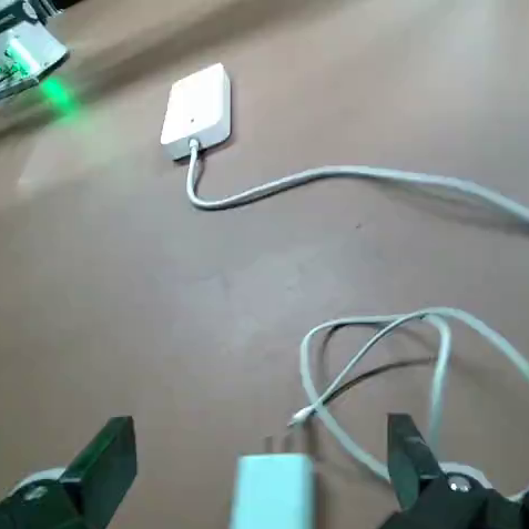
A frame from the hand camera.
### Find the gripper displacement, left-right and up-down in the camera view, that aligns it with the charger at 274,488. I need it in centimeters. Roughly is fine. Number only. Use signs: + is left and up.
(0, -8)

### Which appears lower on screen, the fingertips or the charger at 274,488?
the charger at 274,488

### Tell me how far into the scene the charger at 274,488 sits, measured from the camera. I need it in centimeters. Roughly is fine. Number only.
24

